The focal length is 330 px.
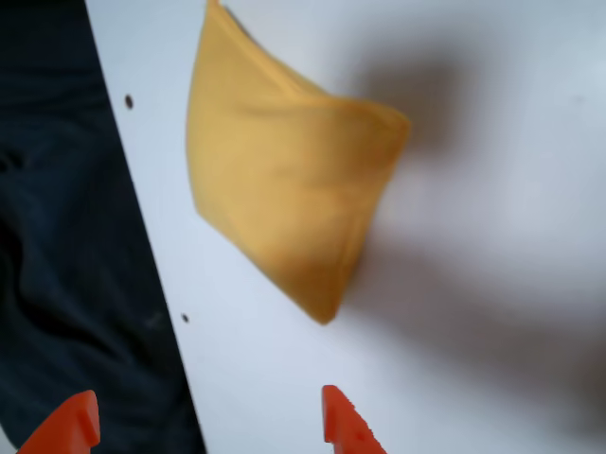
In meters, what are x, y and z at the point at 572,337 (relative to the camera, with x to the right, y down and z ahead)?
(0.109, 0.043, 0.131)

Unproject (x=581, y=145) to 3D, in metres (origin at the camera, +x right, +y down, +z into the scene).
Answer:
(0.094, -0.029, 0.109)

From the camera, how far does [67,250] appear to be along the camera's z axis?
1.271ft

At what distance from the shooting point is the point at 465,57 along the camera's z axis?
119 mm

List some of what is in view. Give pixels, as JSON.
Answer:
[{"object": "bag", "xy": [283, 198]}]

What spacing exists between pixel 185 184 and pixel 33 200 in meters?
0.257

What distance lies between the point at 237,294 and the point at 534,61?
0.209m

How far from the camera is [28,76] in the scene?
1.002ft

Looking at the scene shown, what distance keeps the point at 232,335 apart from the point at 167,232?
0.317 ft

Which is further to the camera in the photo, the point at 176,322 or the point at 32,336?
the point at 32,336

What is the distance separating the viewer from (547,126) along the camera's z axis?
0.369 ft

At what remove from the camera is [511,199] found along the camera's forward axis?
0.413ft

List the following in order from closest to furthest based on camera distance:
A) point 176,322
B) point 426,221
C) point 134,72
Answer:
point 426,221 → point 134,72 → point 176,322

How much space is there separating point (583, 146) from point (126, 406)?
606 millimetres

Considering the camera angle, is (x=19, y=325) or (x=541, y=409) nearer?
(x=541, y=409)

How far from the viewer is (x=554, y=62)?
0.106 metres

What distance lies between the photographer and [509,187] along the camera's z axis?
12.5 cm

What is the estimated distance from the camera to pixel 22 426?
0.562 metres
